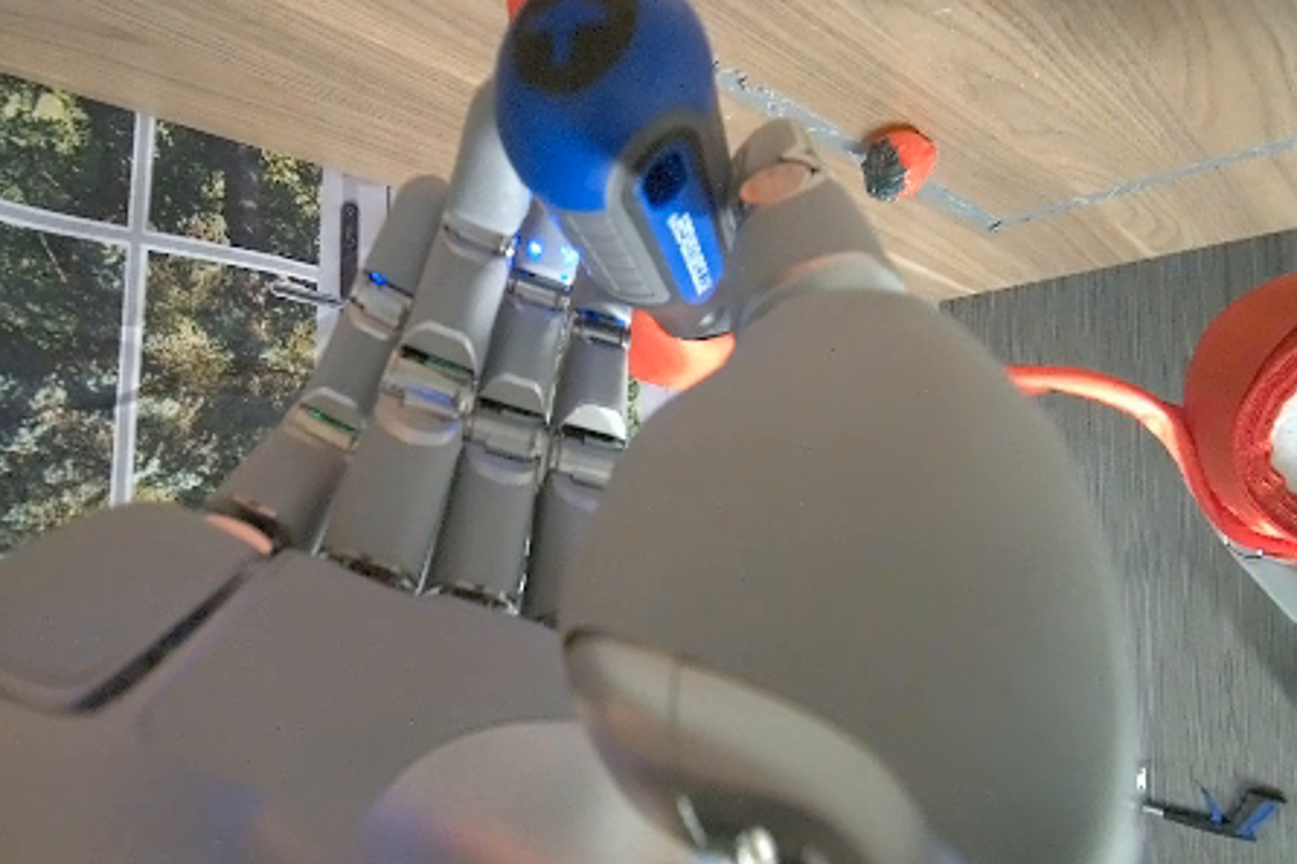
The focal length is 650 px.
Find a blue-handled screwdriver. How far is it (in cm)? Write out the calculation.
Location: (617, 112)
Edges: (507, 155), (719, 121)
Size in the image = √((719 - 507)² + (155 - 121)²) = 215 px
Actual size ≈ 3.0 cm
Distance from the camera = focal length × actual size / size in the image = 650 × 3.0 / 215 = 9.1 cm
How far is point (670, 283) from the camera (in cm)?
11.5
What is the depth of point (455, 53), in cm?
37.2
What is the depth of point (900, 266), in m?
0.71
